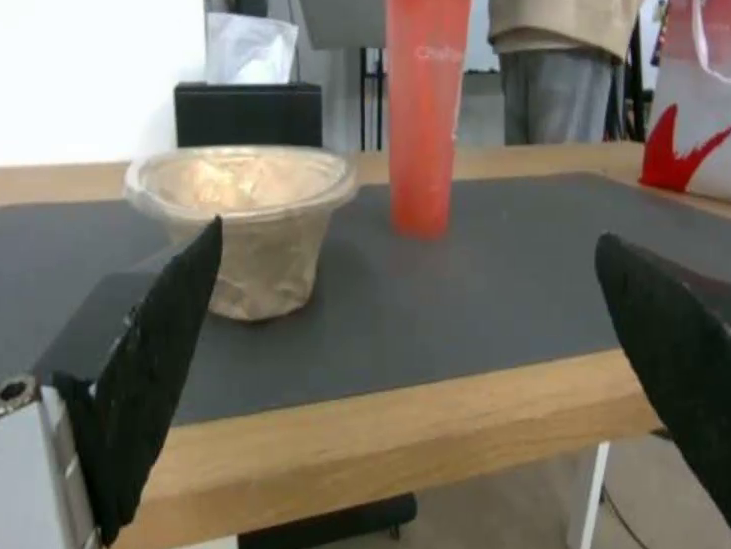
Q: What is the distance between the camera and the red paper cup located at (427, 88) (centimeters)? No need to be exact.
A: Roughly 42 centimeters
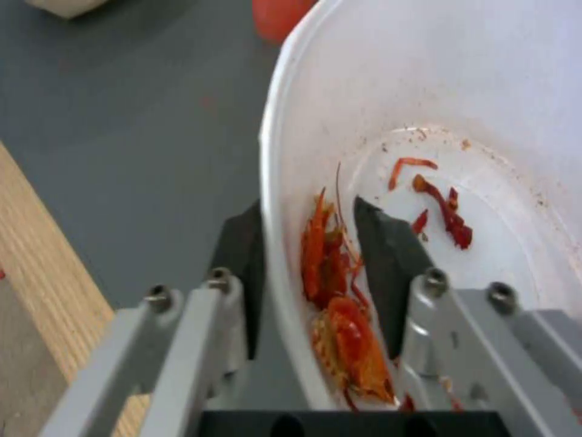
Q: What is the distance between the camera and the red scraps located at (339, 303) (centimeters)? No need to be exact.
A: Roughly 16 centimeters
